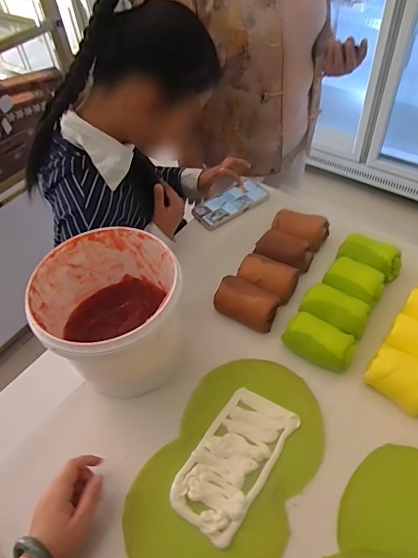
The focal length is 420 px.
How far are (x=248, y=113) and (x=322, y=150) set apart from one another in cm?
144.0

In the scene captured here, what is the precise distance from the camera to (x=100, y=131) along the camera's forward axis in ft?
2.21

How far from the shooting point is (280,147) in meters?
1.07

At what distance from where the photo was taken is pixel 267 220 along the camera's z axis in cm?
87.0

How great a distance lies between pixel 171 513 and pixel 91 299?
34.7 centimetres

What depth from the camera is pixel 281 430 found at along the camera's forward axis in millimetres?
604

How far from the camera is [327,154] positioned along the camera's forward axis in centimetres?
233.0

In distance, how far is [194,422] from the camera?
616mm

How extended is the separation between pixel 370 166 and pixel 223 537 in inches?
84.71

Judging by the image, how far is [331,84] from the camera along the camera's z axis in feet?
6.70

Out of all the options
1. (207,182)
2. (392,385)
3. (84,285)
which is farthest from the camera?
(207,182)

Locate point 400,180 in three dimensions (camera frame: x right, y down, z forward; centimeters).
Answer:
(102.5, -52.6, 223.7)

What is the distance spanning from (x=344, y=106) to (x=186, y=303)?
1.78 m

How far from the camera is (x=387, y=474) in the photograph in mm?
555

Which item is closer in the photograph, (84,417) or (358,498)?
(358,498)

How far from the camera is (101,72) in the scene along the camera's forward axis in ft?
2.13

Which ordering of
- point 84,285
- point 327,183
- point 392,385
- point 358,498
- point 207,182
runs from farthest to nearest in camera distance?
point 327,183
point 207,182
point 84,285
point 392,385
point 358,498

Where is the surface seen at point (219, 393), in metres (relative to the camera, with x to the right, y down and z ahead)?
(0.016, 0.175, 0.642)

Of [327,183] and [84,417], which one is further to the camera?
[327,183]

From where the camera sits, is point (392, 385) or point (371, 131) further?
point (371, 131)

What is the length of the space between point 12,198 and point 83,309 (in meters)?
1.03

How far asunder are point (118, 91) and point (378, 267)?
1.689 ft

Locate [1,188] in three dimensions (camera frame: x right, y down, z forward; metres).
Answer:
(-0.739, -0.323, 1.495)
